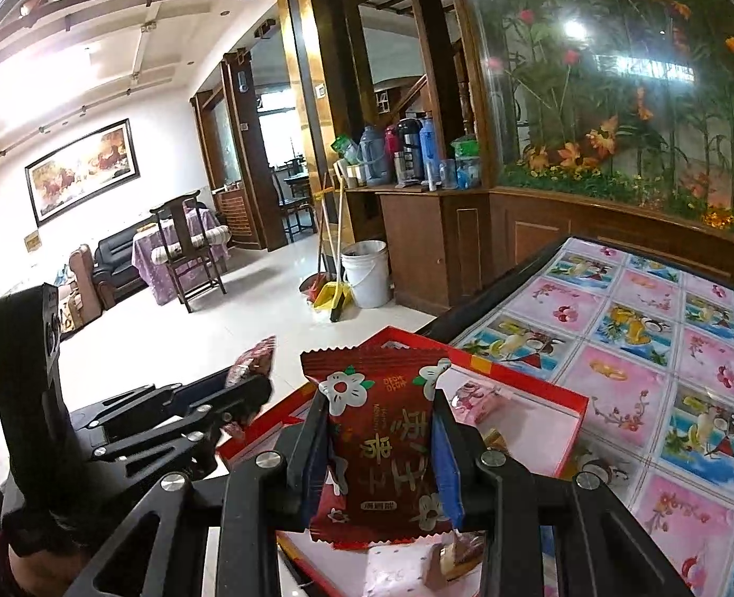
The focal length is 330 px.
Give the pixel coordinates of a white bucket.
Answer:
[366,273]

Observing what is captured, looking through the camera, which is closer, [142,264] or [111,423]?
[111,423]

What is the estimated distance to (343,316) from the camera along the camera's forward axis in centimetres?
206.8

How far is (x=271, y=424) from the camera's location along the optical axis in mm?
313

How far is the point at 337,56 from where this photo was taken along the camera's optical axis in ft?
5.726

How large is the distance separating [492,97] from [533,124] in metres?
0.241

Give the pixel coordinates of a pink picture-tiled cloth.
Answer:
(686, 374)

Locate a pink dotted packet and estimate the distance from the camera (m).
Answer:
(401, 580), 0.148 m

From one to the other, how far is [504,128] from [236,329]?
81.09 inches

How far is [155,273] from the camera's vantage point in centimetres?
272.4

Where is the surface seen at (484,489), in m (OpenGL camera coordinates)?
(0.029, -0.047, -0.067)

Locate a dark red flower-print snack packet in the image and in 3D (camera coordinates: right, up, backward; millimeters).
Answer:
(379, 443), at (4, -47, -99)

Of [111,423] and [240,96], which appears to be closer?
[111,423]

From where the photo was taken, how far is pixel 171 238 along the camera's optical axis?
8.132 feet

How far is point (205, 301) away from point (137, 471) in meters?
2.994

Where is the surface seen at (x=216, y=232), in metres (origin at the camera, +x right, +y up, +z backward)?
(-1.373, 0.616, -2.705)

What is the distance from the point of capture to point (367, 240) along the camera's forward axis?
2272 millimetres

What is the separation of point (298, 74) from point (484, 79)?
1370mm

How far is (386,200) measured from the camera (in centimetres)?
177.2

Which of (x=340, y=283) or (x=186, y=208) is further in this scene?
(x=186, y=208)

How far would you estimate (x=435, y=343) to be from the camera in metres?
0.368
